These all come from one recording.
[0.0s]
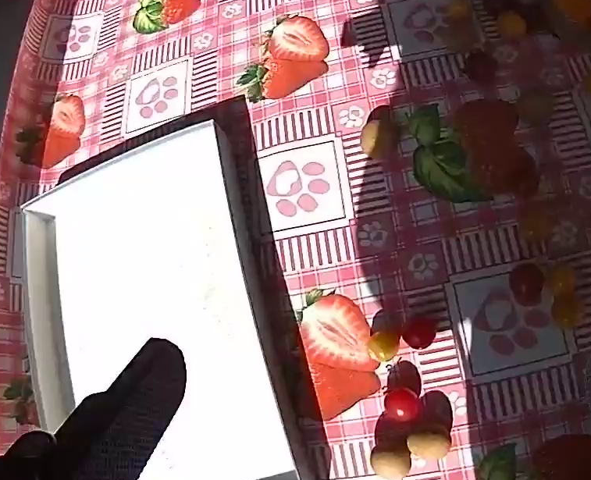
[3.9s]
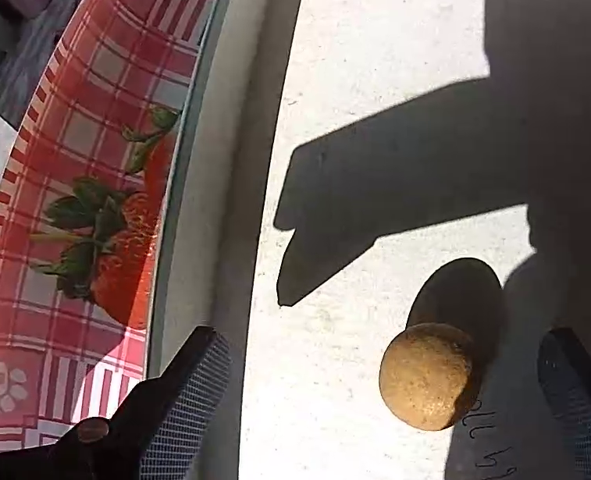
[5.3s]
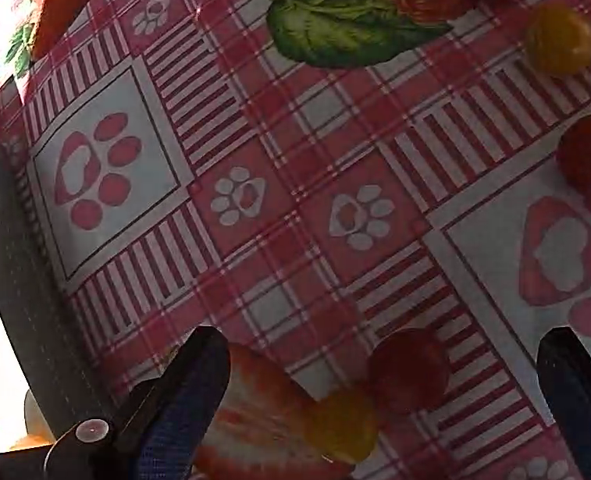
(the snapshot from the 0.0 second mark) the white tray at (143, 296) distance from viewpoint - 37 centimetres
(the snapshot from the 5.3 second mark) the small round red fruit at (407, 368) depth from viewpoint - 11 centimetres
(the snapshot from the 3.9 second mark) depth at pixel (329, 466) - 13 centimetres
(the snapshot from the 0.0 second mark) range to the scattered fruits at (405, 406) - 28 centimetres
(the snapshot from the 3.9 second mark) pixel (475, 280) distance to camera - 13 centimetres
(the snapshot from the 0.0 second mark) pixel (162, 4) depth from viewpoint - 46 centimetres
